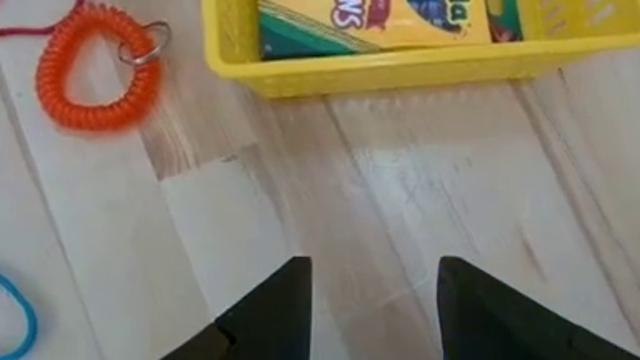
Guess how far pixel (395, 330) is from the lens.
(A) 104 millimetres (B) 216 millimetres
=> (B)
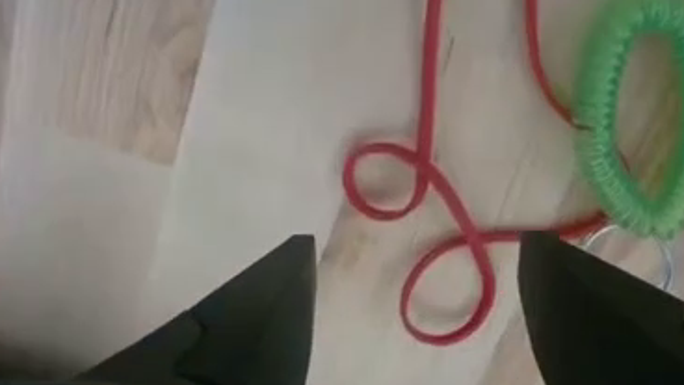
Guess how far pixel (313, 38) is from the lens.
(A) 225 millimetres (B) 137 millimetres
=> (B)
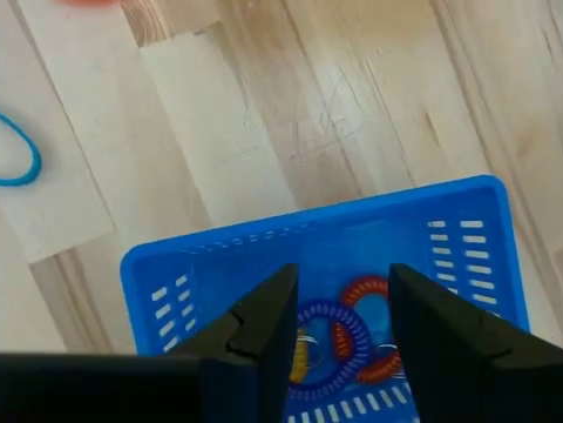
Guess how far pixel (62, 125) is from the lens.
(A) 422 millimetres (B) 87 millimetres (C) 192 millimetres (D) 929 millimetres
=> (C)
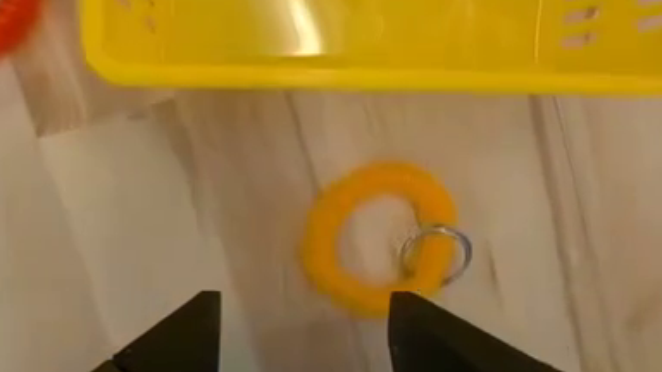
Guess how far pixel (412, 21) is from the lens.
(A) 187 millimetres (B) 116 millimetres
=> (A)
